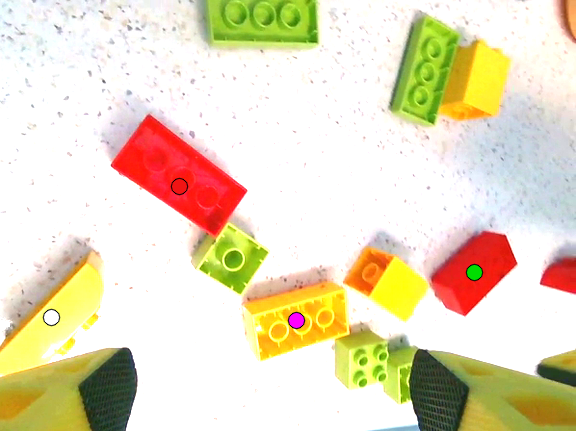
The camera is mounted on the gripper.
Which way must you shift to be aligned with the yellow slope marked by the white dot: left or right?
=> Left
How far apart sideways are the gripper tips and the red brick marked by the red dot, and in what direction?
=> 5cm to the left
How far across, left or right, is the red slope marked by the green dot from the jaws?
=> 15cm to the right
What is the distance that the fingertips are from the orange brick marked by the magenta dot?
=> 15cm
